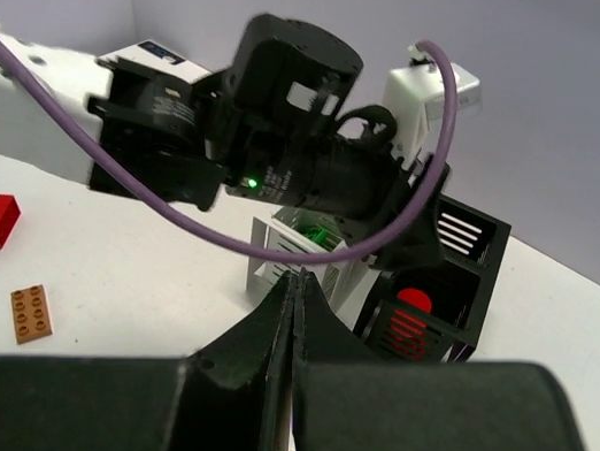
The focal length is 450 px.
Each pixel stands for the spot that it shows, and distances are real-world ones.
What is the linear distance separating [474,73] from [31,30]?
0.75 m

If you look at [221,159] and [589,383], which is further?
[589,383]

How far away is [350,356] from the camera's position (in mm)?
80

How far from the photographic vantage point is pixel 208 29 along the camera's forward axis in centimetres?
85.9

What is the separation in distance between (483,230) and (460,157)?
19.6cm

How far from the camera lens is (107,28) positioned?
925 millimetres

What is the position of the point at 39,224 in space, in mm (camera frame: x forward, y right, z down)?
(586, -333, -1)

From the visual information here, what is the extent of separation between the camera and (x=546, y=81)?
55.7 centimetres

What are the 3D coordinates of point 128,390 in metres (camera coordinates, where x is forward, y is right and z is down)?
(0.033, -0.013, 0.012)

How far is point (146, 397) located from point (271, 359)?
0.159 feet

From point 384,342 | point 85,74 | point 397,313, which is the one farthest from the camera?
point 384,342

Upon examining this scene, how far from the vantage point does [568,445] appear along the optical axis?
0.03 m

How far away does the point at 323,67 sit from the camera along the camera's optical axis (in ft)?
0.82

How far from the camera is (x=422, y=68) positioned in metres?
0.31

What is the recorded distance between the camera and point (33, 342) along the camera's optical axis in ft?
1.57

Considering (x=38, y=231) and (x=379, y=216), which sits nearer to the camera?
(x=379, y=216)

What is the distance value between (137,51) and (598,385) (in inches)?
38.30

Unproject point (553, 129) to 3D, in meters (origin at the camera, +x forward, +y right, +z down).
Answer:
(0.582, 0.336, -0.127)

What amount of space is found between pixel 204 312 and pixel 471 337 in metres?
0.30

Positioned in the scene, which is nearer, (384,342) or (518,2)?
(384,342)

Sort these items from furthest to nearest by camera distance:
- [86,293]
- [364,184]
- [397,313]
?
1. [86,293]
2. [397,313]
3. [364,184]

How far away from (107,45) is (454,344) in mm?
900

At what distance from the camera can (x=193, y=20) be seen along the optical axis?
34.19 inches
